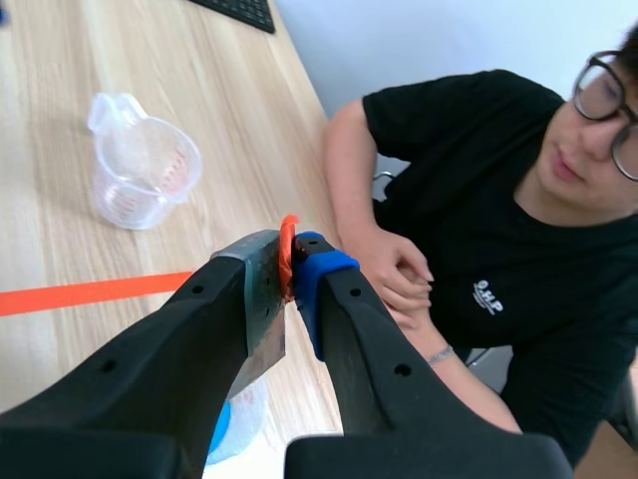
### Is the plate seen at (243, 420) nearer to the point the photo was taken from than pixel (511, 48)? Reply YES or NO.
YES

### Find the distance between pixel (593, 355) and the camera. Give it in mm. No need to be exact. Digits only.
511

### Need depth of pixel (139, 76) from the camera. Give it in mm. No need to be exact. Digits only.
510

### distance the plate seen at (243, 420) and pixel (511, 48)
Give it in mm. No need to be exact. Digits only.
856

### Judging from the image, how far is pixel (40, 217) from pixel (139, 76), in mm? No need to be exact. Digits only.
248

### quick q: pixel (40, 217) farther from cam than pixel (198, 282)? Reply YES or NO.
YES

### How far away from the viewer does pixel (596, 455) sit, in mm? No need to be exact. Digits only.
988

